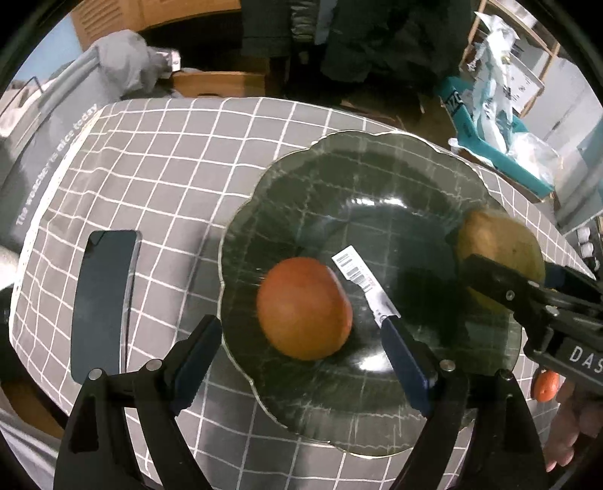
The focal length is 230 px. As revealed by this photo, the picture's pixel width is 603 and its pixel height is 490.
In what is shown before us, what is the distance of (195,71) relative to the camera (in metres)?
0.50

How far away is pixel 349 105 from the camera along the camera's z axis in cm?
60.6

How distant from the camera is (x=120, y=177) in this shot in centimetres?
19.6

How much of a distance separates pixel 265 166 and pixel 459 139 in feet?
1.30

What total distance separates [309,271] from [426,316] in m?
0.12

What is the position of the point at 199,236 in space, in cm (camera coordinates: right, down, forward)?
(-9.0, -1.5, 19.1)

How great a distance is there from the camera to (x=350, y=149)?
0.555 feet

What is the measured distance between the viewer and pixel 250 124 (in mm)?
215

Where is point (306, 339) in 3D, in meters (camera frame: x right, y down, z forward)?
(0.004, 0.045, 0.117)

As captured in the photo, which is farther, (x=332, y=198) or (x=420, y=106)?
(x=420, y=106)

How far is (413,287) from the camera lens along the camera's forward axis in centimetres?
18.0

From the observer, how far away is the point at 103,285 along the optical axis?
156 millimetres

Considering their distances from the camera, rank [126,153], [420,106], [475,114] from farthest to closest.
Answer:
[420,106] > [475,114] > [126,153]

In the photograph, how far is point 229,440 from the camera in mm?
127

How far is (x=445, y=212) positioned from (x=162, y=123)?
0.33m

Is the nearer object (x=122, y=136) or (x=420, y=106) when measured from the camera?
(x=122, y=136)

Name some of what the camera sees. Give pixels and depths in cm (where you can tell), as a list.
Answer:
- barcode sticker (358, 271): 18.4 cm
- grey checked tablecloth (158, 169): 20.5 cm
- dark phone (104, 302): 15.1 cm
- scalloped glass plate (339, 169)
- orange (305, 307): 11.7 cm

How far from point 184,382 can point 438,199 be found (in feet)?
0.73
